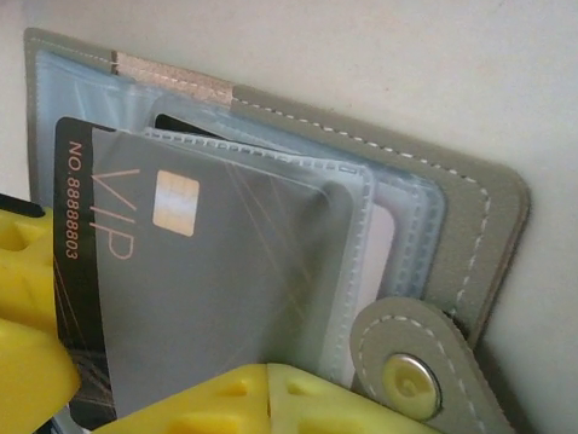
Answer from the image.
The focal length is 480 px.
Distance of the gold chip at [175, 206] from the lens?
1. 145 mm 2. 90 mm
2.
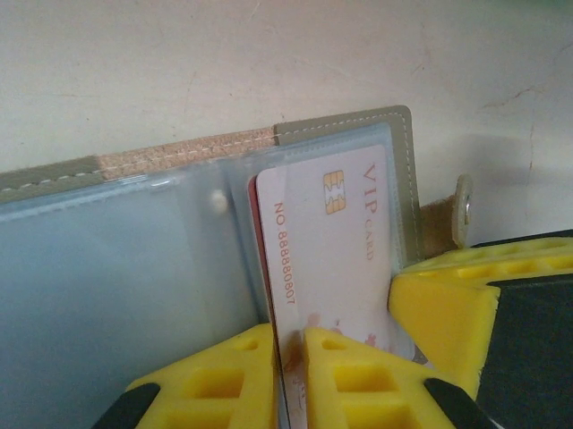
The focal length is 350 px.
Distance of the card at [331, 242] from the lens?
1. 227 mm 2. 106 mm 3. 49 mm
2.
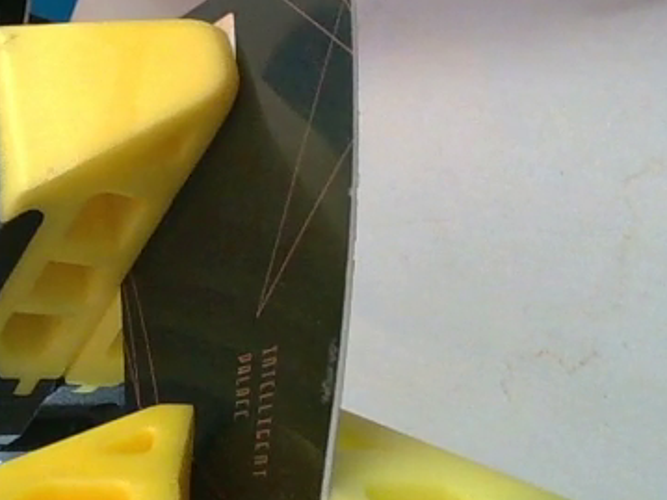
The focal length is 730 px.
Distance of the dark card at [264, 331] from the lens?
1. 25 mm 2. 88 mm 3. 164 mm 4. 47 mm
2.
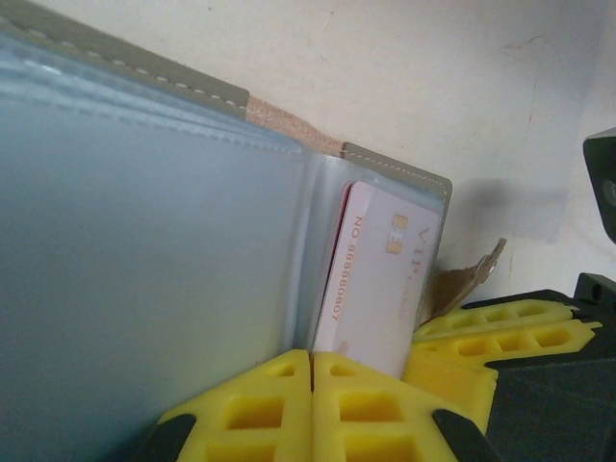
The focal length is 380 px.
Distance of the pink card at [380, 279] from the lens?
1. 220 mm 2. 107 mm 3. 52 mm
2.
